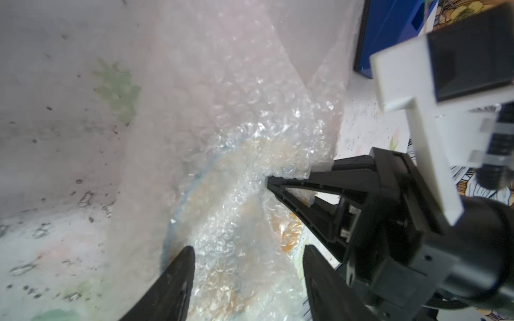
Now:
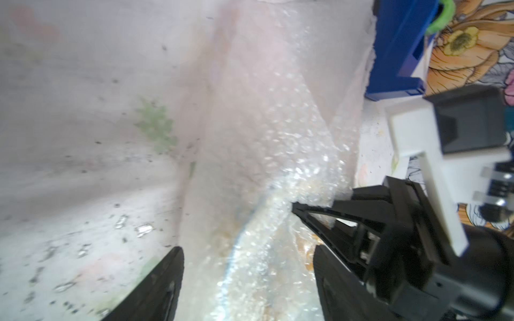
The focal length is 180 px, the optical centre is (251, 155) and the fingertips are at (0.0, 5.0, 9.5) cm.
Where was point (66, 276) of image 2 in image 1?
[23, 258]
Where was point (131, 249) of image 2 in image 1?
[100, 230]
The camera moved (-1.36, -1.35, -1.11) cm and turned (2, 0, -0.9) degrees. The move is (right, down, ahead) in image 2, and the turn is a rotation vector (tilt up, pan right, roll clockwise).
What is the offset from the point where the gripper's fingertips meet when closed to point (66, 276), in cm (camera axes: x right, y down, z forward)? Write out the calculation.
In image 1: (23, 258)
Lens distortion: small
Without the rotation = (23, 258) rotated by (-2, 0, 0.9) degrees = (17, 263)
Shift in x = 17 - 66 = -49 px
Pixels from centre = 17 - 251 = -234 px
Depth = (focal length * move right - pixels from centre * move ahead) / shift = (180 * (-1.36) - (-234) * (-1.11)) / (-49) = (-244.8 - 259.74) / (-49) = -504.54 / (-49) = 10.3 cm
Right of the camera: about -10.6 cm
Down from the camera: about 6.5 cm
From the fingertips = (right, down, depth) - fingertips = (-10.6, 6.5, 10.3) - (0.0, 5.0, 9.5) = (-10.6, 1.5, 0.8) cm
Between the fingers? no
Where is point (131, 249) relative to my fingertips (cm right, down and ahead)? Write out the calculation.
In image 1: (100, 230)
Lens distortion: small
Without the rotation = (100, 230) rotated by (-2, 0, 0.9) degrees = (96, 235)
Shift in x = 96 - 131 = -35 px
Pixels from centre = 96 - 251 = -155 px
Depth = (focal length * move right - pixels from centre * move ahead) / shift = (180 * (-1.36) - (-155) * (-1.11)) / (-35) = (-244.8 - 172.05) / (-35) = -416.85 / (-35) = 11.9 cm
Right of the camera: about -8.0 cm
Down from the camera: about 5.8 cm
From the fingertips = (right, down, depth) - fingertips = (-8.0, 5.8, 11.9) - (0.0, 5.0, 9.5) = (-8.0, 0.8, 2.4) cm
Between the fingers? no
